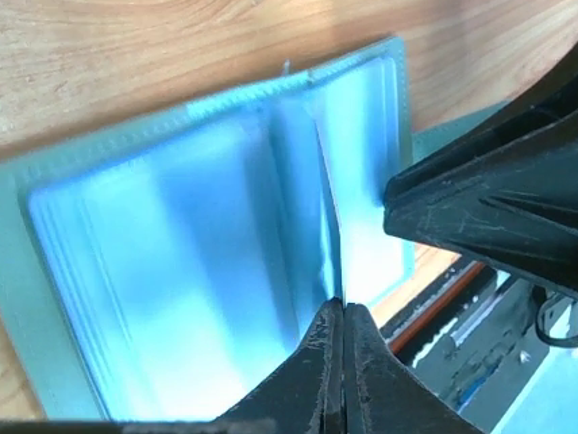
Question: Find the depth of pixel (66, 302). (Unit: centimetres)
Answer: Roughly 14.5 cm.

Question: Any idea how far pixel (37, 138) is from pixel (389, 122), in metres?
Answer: approx 0.125 m

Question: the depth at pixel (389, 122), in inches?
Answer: The camera is 8.6 in from pixel (389, 122).

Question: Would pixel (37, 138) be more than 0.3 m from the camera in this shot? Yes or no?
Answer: no

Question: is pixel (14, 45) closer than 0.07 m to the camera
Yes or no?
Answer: no

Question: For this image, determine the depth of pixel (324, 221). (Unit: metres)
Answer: About 0.197 m from the camera.

